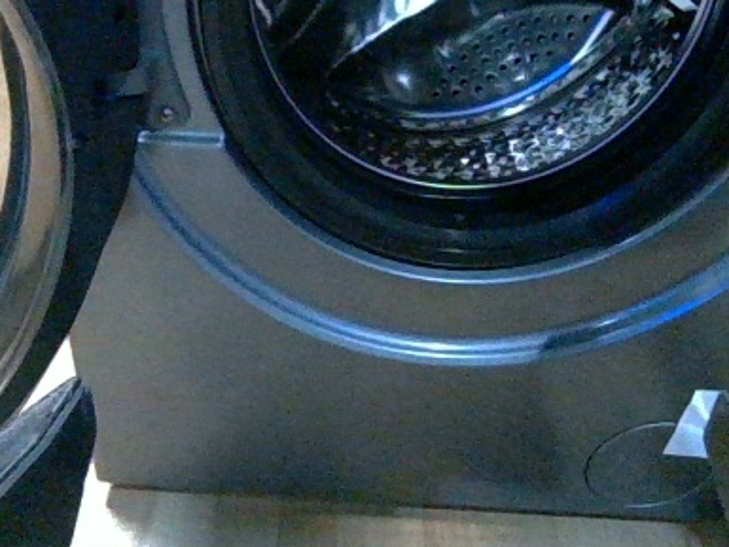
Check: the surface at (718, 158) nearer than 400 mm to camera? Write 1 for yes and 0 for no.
0
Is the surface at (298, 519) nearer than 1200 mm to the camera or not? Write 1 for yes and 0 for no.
1
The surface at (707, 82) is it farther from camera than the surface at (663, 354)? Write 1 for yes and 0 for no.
0
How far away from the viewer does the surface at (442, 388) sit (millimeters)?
I'd estimate 628 mm.
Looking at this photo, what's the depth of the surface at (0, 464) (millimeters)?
Somewhere near 78 mm.
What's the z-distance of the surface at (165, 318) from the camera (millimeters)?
590 mm.
